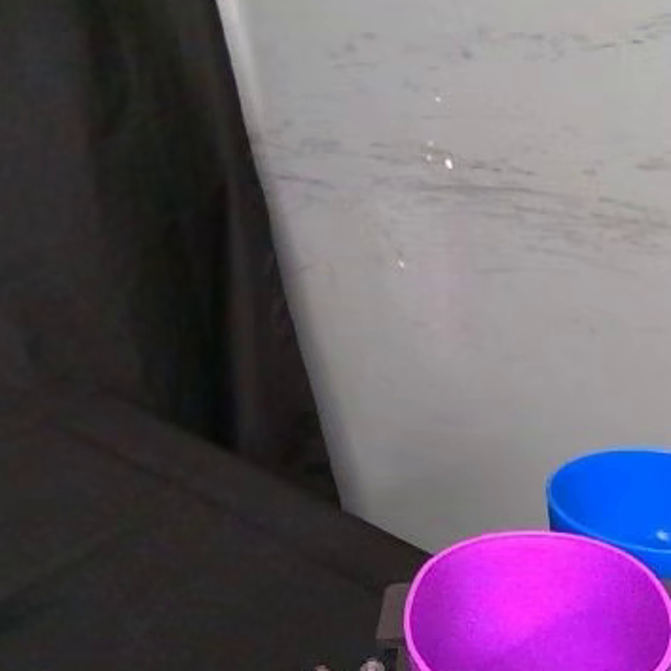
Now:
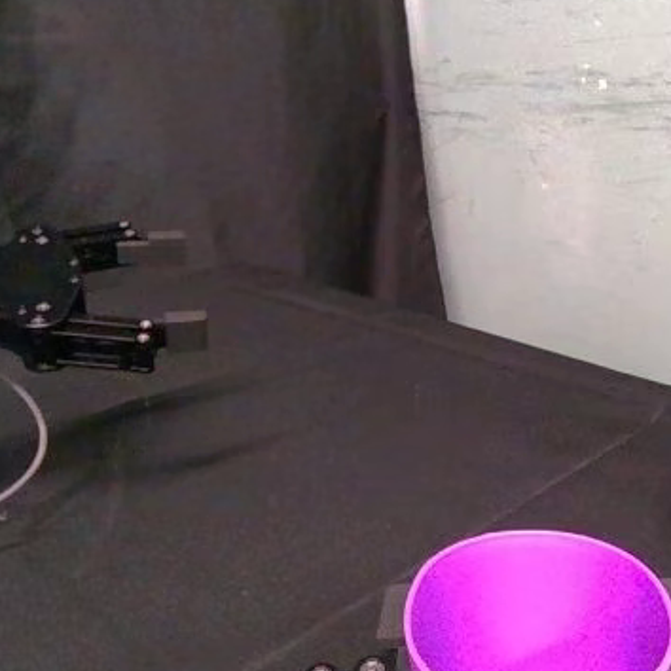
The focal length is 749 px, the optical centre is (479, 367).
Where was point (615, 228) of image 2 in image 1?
[476, 315]
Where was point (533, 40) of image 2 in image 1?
[373, 111]
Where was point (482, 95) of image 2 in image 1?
[328, 164]
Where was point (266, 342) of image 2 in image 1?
[60, 527]
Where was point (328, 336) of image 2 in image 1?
[133, 513]
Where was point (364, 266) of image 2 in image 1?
[219, 351]
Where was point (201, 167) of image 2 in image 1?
[4, 277]
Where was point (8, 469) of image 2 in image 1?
out of view
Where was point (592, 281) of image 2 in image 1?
[459, 367]
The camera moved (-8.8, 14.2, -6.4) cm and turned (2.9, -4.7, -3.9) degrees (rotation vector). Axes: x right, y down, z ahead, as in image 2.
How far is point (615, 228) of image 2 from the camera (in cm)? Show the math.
In image 1: (476, 315)
Lens distortion: small
With the camera's turn undone = (476, 315) rotated by (-2.9, 4.7, 3.9) degrees = (540, 355)
Parallax in y = 355 - 228 = 127 px
Pixels from centre = 355 - 367 = -12 px
Depth = (focal length * move down - pixels from centre * move ahead) / parallax = (749 * 14.2 - (-12) * (-6.4)) / 127 = (10635.8 - 76.8) / 127 = 10559 / 127 = 83.1 cm
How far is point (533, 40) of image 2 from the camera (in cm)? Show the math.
In image 1: (373, 111)
Lens distortion: small
With the camera's turn undone = (373, 111) rotated by (-2.9, 4.7, 3.9) degrees = (452, 150)
Parallax in y = 150 - 40 = 110 px
Pixels from centre = 150 - 367 = -217 px
Depth = (focal length * move down - pixels from centre * move ahead) / parallax = (749 * 14.2 - (-217) * (-6.4)) / 110 = (10635.8 - 1388.8) / 110 = 9247 / 110 = 84.1 cm
